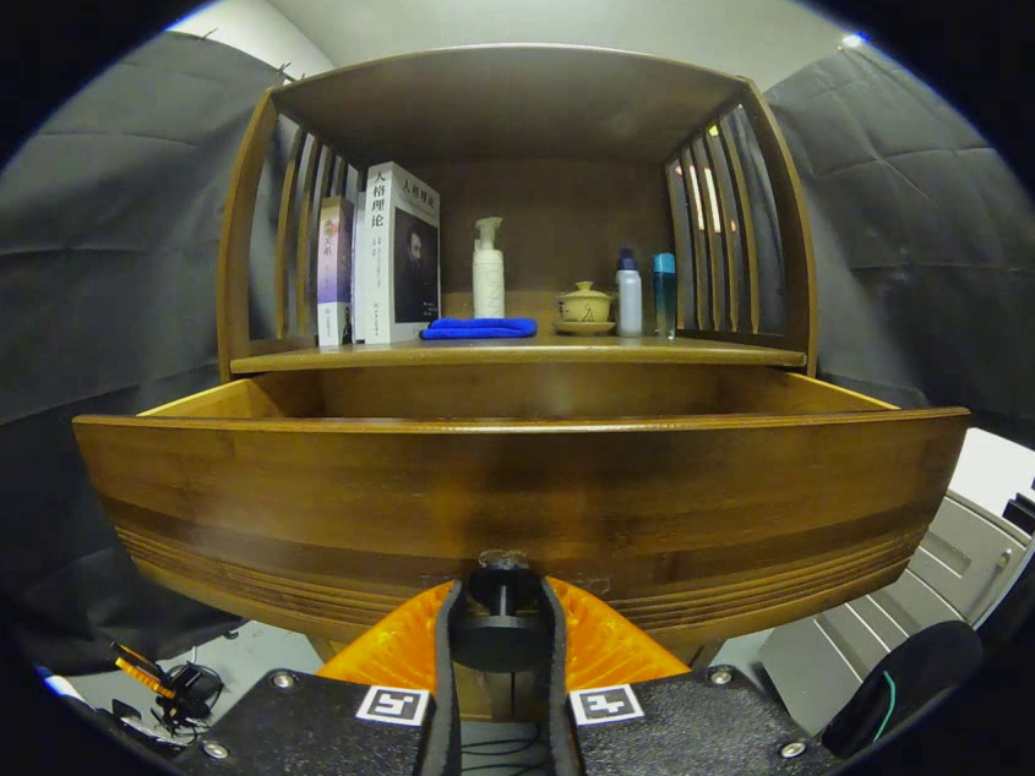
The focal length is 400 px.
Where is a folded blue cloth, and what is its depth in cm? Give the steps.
Location: (478, 328)
Edges: (424, 330), (536, 326)
Size in pixels = √((536 − 424)² + (330 − 326)²) = 112 px
Real size ≈ 14.2 cm
Depth = focal length × real size ÷ size in pixels = 400 × 14.2 ÷ 112 = 50.7 cm
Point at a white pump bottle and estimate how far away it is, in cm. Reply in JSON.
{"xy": [488, 269], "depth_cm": 50.9}
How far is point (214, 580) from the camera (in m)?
0.166
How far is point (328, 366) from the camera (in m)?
0.309
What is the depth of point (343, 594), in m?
0.162
